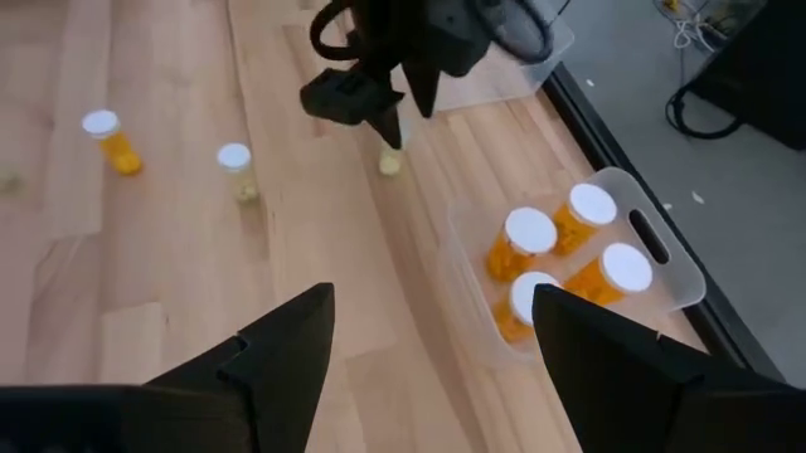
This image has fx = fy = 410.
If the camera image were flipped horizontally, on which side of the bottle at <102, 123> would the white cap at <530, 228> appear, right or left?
left

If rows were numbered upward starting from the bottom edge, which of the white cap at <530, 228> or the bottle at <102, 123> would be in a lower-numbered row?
the white cap

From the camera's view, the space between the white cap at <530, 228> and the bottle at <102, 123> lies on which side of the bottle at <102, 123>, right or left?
right

